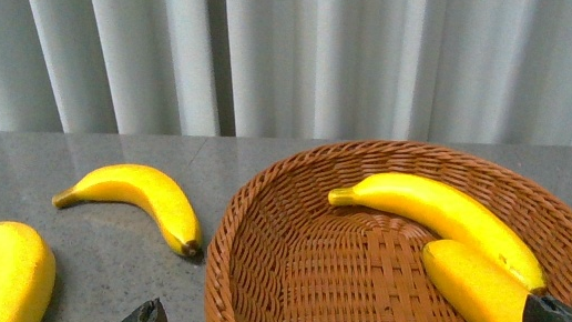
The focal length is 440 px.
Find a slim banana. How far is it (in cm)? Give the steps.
Location: (421, 199)
Opposite edges: (360, 182), (535, 257)
Apparent size = √((535 - 360)² + (257 - 182)²) = 190 px
Actual size ≈ 15.8 cm
Distance from the camera = focal length · actual size / apparent size = 440 · 15.8 / 190 = 36.6 cm
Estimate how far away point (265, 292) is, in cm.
30.8
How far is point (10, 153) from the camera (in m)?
0.571
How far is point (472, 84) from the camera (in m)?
0.614
